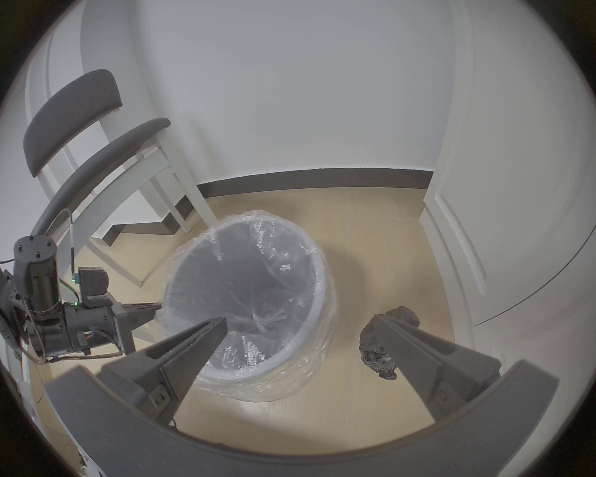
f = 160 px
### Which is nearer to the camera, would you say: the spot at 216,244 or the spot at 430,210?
The spot at 216,244.

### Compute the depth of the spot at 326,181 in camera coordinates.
About 0.676 m.

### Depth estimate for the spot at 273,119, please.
About 0.504 m.

